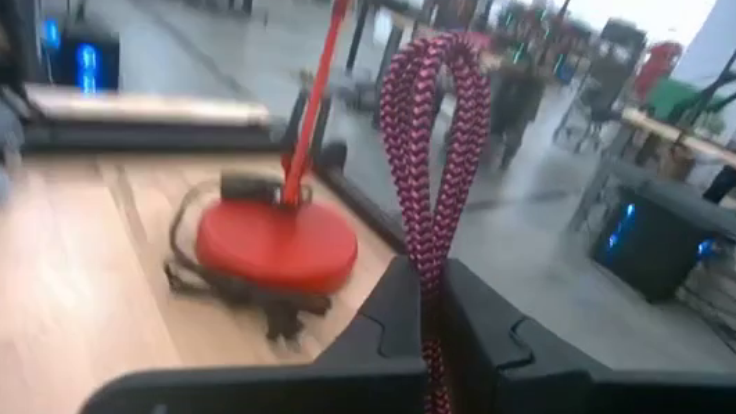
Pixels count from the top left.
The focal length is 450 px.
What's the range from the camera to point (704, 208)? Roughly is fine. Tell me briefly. Point (704, 208) appears at a camera distance of 242 centimeters.
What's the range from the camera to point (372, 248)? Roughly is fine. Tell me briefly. Point (372, 248) appears at a camera distance of 50 centimeters.
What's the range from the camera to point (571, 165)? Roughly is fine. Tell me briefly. Point (571, 165) appears at a camera distance of 475 centimeters.
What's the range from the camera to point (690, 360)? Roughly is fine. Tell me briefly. Point (690, 360) appears at a camera distance of 206 centimeters.
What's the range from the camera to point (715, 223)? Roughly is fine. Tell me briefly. Point (715, 223) appears at a camera distance of 231 centimeters.
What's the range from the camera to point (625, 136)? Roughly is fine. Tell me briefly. Point (625, 136) appears at a camera distance of 317 centimeters.
